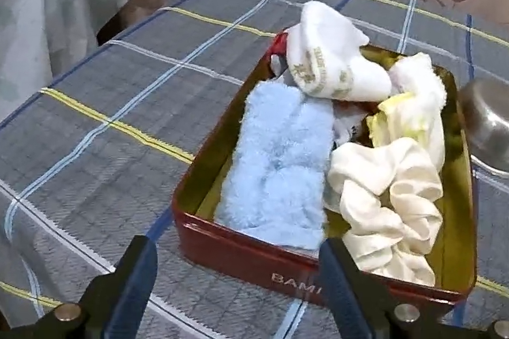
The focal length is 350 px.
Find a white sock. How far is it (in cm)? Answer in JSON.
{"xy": [330, 63], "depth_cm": 21.0}
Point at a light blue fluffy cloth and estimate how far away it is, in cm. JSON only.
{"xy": [276, 169], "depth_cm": 21.2}
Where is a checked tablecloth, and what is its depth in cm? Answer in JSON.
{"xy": [105, 153], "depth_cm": 27.8}
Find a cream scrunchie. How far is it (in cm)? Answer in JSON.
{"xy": [387, 204], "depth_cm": 19.8}
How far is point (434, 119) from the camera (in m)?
0.240
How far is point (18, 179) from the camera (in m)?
0.253
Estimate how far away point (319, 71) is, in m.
0.209
